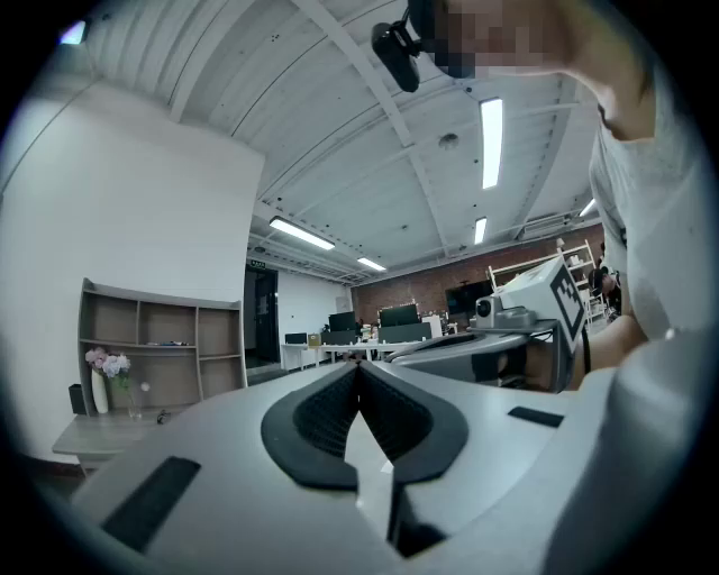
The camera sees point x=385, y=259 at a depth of 423.7 centimeters.
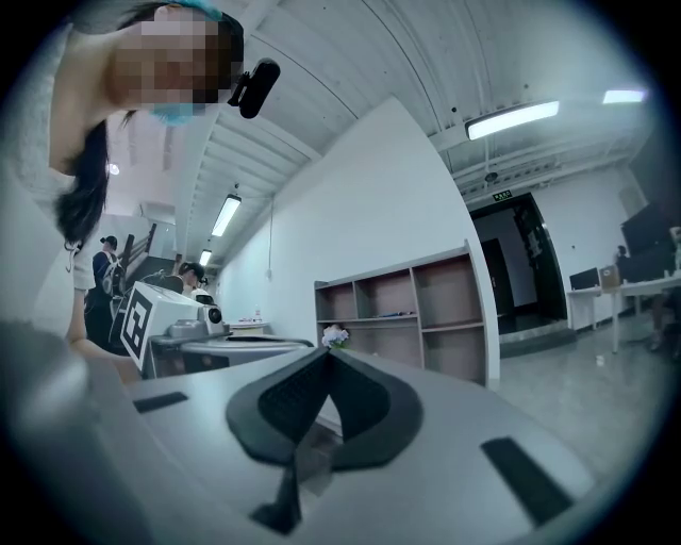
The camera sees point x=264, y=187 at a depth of 193.8 centimeters.
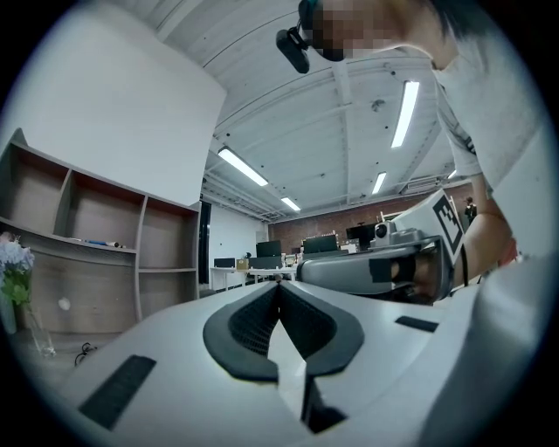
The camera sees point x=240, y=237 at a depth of 421.9 centimeters.
